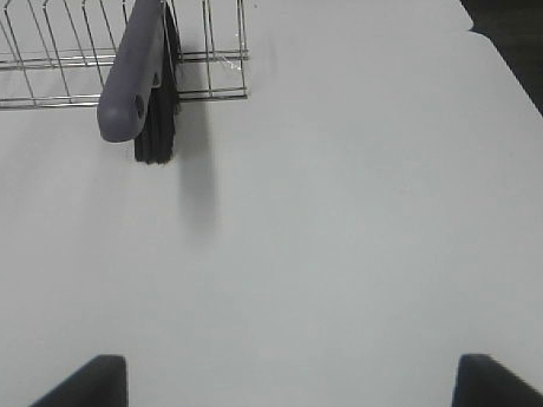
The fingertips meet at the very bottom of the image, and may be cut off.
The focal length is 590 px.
Robot self-check: advance 900 mm in gripper direction; still short of the brush seen at [136, 69]? (yes/no) -> no
left or right of the jaws: the brush seen at [136, 69] -> left
